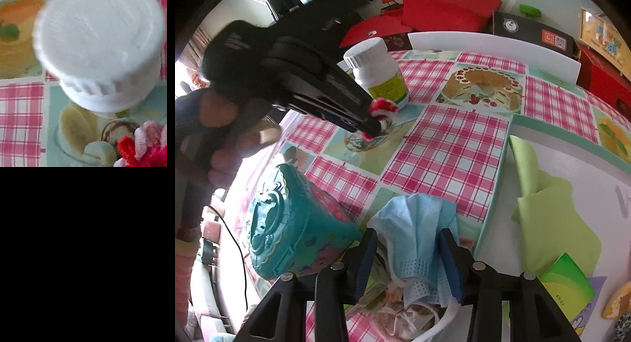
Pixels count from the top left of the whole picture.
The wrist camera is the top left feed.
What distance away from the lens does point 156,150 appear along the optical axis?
8.8cm

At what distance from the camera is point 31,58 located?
0.611 feet

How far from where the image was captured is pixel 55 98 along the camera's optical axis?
0.556ft

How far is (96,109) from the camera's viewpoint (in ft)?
0.339

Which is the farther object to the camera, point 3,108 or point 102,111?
point 3,108

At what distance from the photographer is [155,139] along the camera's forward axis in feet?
0.315

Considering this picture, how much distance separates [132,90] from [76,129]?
3.56 inches

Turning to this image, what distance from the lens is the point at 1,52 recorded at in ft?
0.647

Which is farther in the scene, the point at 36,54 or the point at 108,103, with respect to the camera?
the point at 36,54

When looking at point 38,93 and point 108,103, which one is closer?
point 108,103

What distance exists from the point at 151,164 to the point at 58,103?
10.1 centimetres

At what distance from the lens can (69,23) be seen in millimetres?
69

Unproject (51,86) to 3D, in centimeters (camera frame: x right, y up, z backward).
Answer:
(-3.0, -0.2, -17.4)

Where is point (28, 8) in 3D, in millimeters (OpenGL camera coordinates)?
(-68, 90, -208)

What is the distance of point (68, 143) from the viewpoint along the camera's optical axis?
0.510 ft

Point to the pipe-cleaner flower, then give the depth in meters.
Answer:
(154, 157), 0.087 meters

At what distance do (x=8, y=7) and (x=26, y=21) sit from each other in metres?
0.046

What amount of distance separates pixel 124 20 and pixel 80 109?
0.357ft
